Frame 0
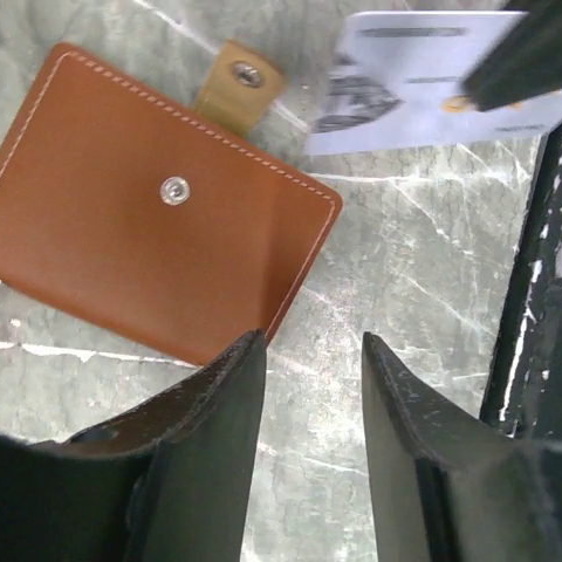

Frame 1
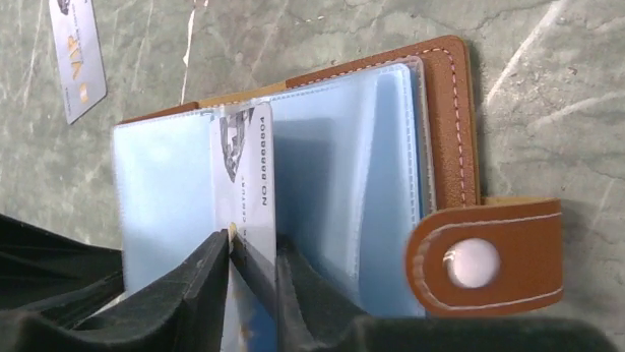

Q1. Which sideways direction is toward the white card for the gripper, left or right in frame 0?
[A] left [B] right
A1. B

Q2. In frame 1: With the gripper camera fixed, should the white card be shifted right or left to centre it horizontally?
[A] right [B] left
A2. A

